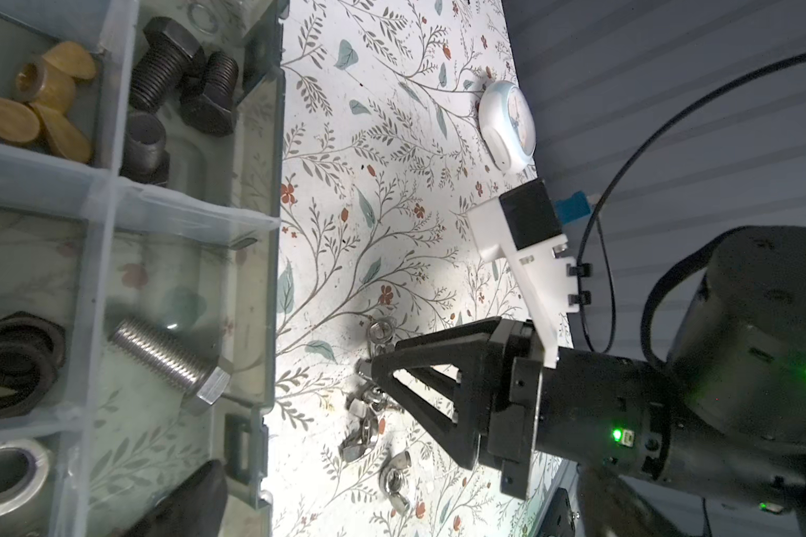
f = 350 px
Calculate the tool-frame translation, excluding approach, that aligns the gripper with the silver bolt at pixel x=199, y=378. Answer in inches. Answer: 3.5 in left and 0.9 in down
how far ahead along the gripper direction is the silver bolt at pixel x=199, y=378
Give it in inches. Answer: 2.5 in
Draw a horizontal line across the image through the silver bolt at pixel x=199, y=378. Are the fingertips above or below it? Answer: below
